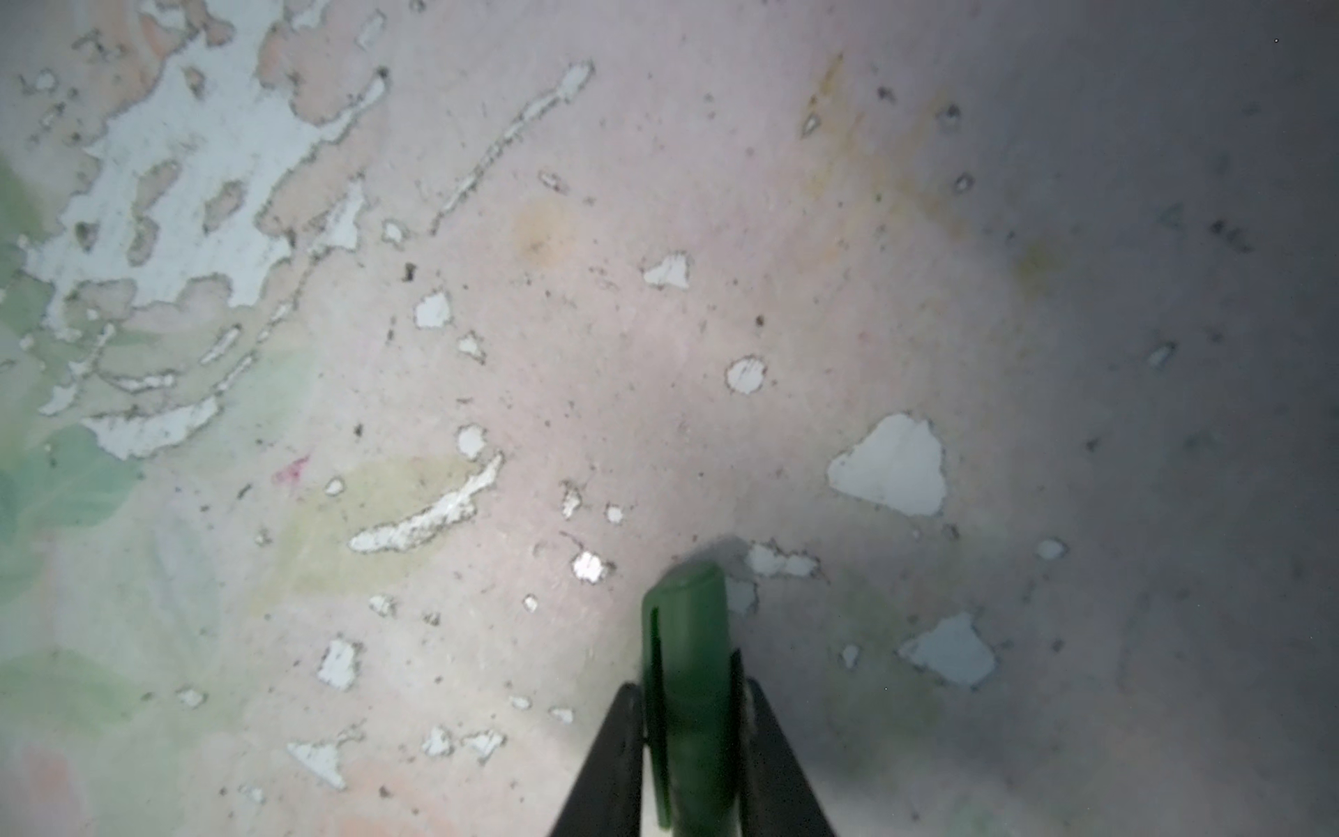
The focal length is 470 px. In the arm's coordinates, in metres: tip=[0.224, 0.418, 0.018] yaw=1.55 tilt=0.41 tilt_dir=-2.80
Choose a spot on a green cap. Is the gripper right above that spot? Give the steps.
Green cap: pixel (684, 616)
Spot straight below the gripper: (676, 708)
Error right in the image ≈ 0.003 m
Error up in the image ≈ 0.020 m
Image right, in the arm's axes = (cos(yaw), sin(yaw)) = (cos(1.55), sin(1.55)) = (0.021, 1.000)
Image up, in the arm's axes = (-sin(yaw), cos(yaw)) = (-1.000, 0.021)
Move = error right × image right + error up × image up = 0.003 × (0.021, 1.000) + 0.020 × (-1.000, 0.021) = (-0.020, 0.003) m
New position = tip + move = (0.224, 0.418) + (-0.020, 0.003) = (0.204, 0.421) m
Distance to move = √((-0.020)² + 0.003²) = 0.02022 m
Lined up (within 0.02 m)? 0.02022 ≥ 0.02, so no
